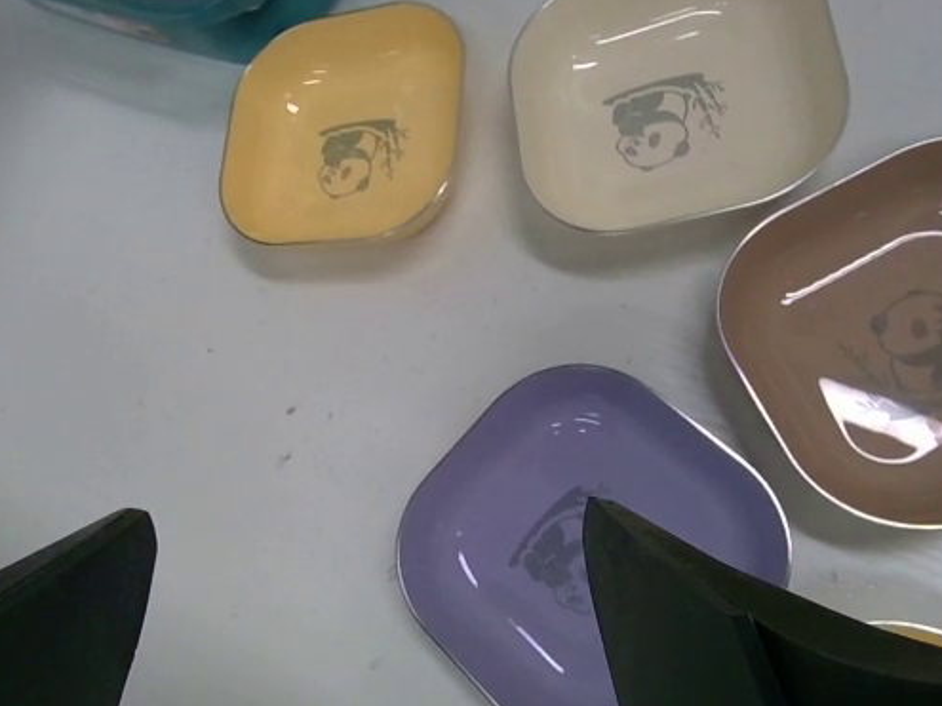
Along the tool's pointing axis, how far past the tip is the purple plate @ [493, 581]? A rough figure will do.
That'd be 9 centimetres.
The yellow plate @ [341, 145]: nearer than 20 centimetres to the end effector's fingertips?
No.
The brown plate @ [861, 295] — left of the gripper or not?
No.
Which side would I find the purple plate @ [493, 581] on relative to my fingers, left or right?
My answer: right.
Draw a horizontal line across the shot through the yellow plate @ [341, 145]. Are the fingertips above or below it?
The fingertips appear below the yellow plate @ [341, 145] in the shot.
